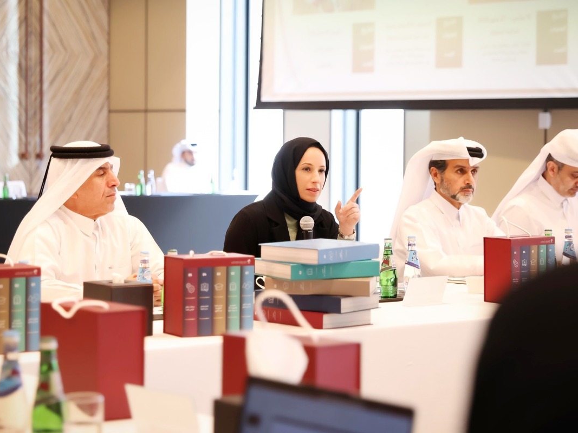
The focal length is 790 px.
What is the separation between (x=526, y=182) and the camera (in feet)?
16.2

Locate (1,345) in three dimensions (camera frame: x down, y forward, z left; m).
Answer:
(0.33, 2.03, 0.74)

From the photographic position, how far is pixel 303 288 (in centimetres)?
245

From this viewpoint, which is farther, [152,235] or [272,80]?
[272,80]

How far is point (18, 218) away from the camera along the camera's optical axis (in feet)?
19.9

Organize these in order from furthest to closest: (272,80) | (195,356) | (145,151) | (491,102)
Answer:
(145,151) > (272,80) > (491,102) > (195,356)

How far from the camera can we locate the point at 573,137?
15.7 feet

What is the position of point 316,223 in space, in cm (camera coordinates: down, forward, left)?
(4, 409, -14)

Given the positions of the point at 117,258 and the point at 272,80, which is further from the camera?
the point at 272,80

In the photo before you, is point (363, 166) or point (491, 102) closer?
point (491, 102)

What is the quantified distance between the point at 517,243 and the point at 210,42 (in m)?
6.99

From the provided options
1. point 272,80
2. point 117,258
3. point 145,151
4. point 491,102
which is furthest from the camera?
point 145,151

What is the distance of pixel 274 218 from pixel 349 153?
4577 mm

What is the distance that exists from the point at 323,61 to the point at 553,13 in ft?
7.68

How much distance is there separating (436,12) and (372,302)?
500 centimetres

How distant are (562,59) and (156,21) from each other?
5.09 m

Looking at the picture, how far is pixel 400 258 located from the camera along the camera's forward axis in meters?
4.30

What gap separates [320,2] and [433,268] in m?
4.41

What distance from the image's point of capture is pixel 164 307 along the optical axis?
2.31m

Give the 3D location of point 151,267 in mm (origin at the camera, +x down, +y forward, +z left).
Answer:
(235, 3673, 635)

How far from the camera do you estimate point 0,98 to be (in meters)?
8.93

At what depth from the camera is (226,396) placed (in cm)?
143

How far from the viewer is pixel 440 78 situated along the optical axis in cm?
692
